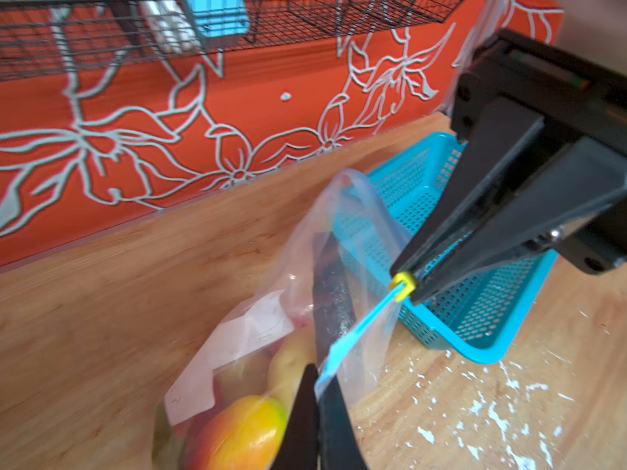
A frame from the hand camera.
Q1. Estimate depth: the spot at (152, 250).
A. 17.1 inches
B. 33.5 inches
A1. A.

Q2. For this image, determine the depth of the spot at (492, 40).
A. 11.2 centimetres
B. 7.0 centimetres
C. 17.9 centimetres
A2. A.

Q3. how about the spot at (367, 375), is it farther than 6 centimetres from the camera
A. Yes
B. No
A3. A.

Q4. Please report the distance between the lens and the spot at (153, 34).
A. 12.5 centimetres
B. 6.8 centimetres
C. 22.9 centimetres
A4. C.

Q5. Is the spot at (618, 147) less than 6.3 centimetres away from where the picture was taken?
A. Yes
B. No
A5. B.

